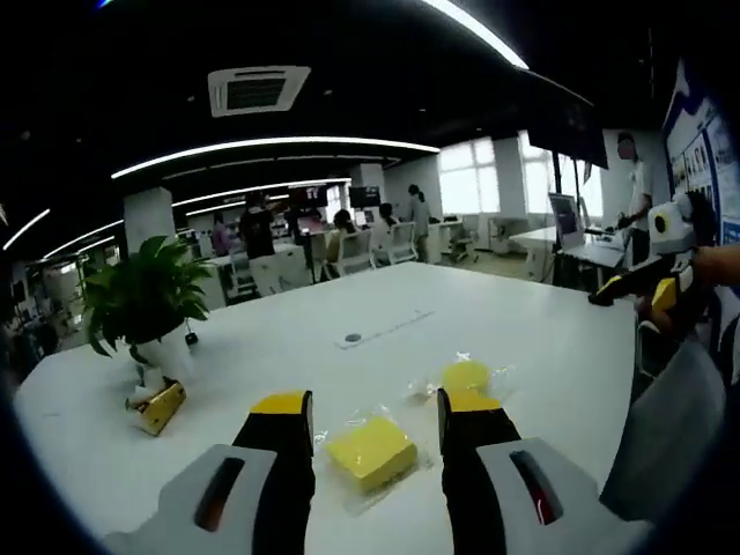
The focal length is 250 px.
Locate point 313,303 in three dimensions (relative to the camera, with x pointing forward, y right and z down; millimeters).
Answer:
(870, -221, 94)

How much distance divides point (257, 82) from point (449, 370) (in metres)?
2.569

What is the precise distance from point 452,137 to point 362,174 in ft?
8.207

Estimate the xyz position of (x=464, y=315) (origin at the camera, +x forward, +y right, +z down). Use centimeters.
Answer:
(64.3, 24.8, 10.4)

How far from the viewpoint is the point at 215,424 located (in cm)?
29.4

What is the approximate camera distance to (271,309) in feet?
2.793

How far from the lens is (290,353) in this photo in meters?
0.536

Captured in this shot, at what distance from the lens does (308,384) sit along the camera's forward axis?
1.383 feet

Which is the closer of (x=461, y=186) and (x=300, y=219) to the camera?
(x=300, y=219)

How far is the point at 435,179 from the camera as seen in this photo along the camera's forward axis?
5.822m

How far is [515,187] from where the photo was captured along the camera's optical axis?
428.2 cm

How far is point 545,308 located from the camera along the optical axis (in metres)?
0.587

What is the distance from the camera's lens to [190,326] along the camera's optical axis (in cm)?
72.1

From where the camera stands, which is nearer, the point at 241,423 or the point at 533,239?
the point at 241,423

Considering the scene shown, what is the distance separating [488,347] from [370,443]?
0.342 meters

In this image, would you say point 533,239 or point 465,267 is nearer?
point 533,239

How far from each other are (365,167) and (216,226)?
3987mm

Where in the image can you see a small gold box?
[158,407]
